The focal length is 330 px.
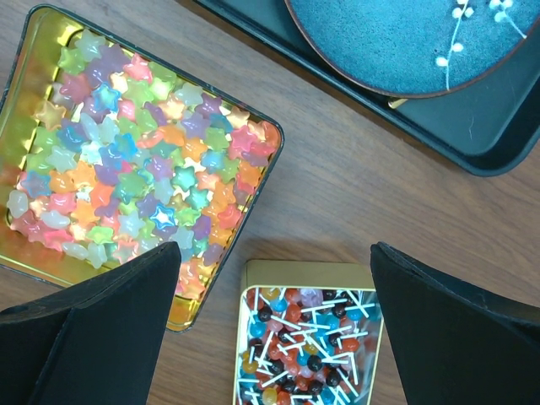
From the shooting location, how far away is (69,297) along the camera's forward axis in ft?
0.276

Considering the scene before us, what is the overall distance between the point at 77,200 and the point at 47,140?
0.160ft

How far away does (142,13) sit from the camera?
0.243 metres

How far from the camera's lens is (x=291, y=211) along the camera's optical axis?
289 mm

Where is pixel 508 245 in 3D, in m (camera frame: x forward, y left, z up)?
(0.317, -0.224, -0.036)

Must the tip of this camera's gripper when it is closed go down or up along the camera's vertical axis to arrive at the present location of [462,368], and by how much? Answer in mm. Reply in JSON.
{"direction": "down", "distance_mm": 19}

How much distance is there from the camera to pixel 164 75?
24.2 centimetres

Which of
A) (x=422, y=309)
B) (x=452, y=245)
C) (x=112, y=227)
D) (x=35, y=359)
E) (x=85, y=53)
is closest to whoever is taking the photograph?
(x=35, y=359)

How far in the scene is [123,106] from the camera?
0.804 ft

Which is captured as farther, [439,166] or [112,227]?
[439,166]

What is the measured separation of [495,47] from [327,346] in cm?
28.2

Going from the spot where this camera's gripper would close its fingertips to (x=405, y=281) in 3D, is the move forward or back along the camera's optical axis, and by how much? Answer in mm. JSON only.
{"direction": "back", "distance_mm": 40}

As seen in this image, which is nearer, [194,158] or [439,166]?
[194,158]

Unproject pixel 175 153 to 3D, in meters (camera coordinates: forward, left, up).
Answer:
(0.256, 0.079, 0.042)

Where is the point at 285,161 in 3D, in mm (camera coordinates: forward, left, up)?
(279, -7, 39)

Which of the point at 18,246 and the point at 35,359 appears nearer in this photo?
the point at 35,359

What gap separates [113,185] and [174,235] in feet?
0.200

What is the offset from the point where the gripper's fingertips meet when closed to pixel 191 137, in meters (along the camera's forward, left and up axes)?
(0.105, 0.064, 0.071)

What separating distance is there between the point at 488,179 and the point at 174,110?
27.8 cm

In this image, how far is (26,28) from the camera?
7.61 inches

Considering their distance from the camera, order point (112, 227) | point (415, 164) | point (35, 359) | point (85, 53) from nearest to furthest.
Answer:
point (35, 359), point (85, 53), point (112, 227), point (415, 164)

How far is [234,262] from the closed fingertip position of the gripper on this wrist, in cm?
15.3

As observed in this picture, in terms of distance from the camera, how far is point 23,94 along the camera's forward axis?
8.58 inches

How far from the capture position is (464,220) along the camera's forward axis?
12.07 inches

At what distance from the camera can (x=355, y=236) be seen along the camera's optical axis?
30.0 centimetres

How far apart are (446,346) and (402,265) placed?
0.034 metres

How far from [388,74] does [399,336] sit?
0.661 feet
